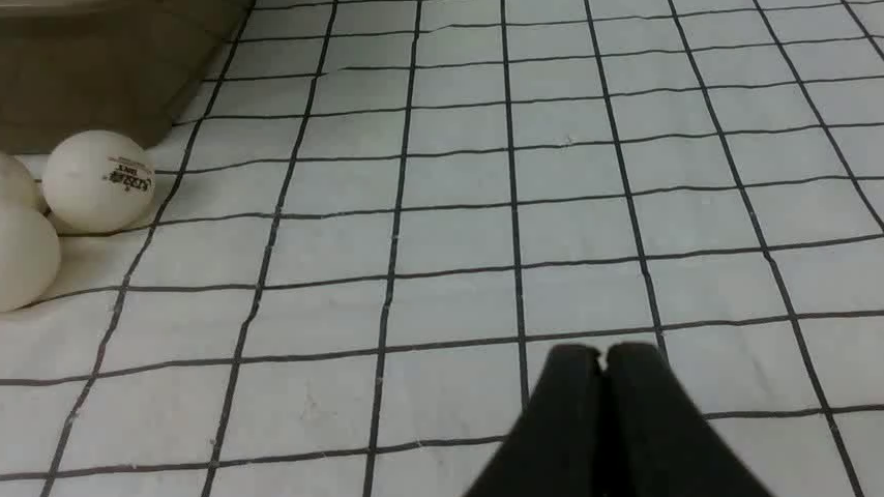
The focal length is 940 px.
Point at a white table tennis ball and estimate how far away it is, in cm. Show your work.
Pixel: (99, 181)
Endpoints: (98, 130), (98, 232)
Span in pixels = 232 - 130 = 102 px
Physical span ≈ 4.0 cm
Depth = focal length × physical span / span in pixels = 940 × 4.0 / 102 = 36.9 cm
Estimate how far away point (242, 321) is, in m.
0.34
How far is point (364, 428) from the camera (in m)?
0.30
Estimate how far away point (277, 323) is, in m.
0.34
